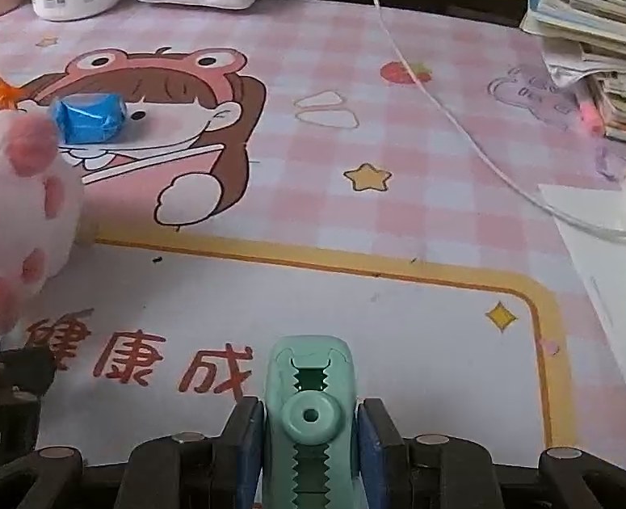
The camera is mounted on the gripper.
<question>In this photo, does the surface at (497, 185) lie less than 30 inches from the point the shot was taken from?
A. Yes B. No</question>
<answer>A. Yes</answer>
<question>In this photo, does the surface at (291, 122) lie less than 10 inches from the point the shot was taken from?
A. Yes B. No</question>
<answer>B. No</answer>
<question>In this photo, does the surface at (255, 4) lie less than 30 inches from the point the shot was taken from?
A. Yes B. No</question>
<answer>A. Yes</answer>
